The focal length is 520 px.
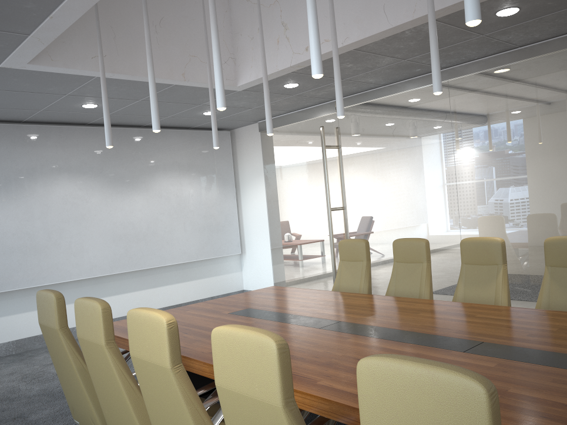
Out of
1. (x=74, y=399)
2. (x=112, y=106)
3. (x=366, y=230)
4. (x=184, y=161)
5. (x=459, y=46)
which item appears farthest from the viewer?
(x=184, y=161)

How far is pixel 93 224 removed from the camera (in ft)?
28.1

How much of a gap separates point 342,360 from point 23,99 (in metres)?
5.54

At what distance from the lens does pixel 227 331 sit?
212 cm

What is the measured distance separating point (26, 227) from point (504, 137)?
6.87 meters

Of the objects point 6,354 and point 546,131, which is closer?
point 546,131

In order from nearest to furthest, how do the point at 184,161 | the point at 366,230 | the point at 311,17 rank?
1. the point at 311,17
2. the point at 366,230
3. the point at 184,161

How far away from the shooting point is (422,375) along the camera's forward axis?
1434 millimetres

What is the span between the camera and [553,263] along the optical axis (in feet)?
14.7

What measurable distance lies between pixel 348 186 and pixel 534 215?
295cm

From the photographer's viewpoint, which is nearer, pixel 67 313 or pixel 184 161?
pixel 67 313

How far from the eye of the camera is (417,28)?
5.18 metres

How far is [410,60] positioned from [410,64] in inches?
8.2

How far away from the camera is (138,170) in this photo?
30.0 ft

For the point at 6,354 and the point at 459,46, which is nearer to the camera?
the point at 459,46

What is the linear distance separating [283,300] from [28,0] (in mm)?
3463

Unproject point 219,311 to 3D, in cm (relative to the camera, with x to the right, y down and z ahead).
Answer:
(-63, 97, 509)

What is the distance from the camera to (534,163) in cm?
625

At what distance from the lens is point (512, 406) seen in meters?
2.32

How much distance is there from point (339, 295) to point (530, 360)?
2593 millimetres

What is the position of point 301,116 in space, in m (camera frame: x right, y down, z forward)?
(0.31, -1.67, 9.09)

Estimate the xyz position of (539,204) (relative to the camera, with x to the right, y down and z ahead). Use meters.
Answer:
(3.06, -0.10, 6.25)

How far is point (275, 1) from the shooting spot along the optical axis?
6.22 meters
